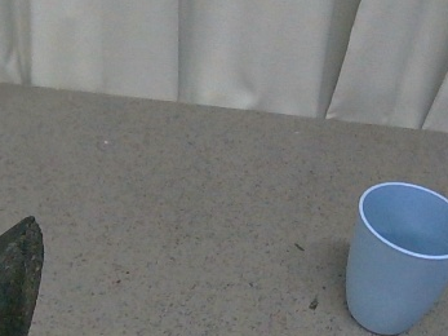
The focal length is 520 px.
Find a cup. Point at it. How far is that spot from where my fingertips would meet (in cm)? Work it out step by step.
Where the fingertips would meet: pixel (257, 235), depth ≈ 10.2 cm
Cup: pixel (415, 237), depth ≈ 40.6 cm
Ahead = object depth - fingertip depth = 40.6 - 10.2 = 30.4 cm
Right of the fingertips ≈ 15.6 cm
Down from the fingertips ≈ 5.7 cm
Straight-line distance = √(ahead² + right² + down²) = √(30.4² + 15.6² + 5.7²) = 34.6 cm
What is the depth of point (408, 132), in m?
0.66
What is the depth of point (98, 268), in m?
0.44
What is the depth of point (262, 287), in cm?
43.6
